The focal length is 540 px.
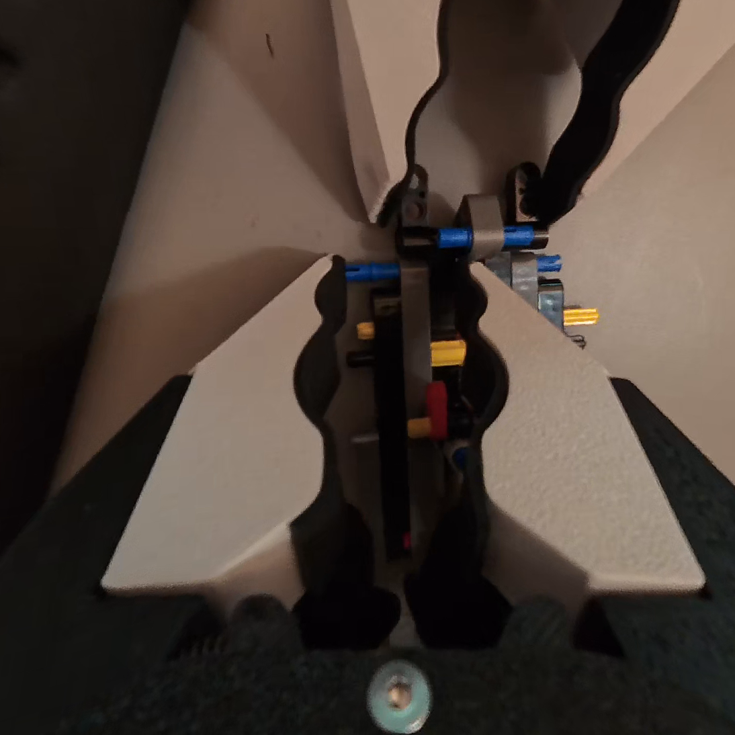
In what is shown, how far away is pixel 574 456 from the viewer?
0.256 feet

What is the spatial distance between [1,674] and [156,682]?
1.8 centimetres

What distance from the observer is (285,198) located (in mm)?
148

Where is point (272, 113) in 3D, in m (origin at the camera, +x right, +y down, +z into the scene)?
(-0.025, -0.069, 0.142)

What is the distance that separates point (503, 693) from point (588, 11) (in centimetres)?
14.2

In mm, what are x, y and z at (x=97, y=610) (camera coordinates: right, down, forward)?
(-30, 27, 66)

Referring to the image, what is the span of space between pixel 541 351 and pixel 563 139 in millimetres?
65

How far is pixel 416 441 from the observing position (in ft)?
0.524

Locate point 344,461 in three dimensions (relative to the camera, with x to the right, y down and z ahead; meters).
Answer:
(-0.006, 0.028, 0.168)

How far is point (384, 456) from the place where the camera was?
0.522 feet

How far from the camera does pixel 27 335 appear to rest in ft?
0.451

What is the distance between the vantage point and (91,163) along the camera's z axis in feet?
0.427

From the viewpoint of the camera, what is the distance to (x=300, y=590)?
0.079m

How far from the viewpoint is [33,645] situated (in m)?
0.063

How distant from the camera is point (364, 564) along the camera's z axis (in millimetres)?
175
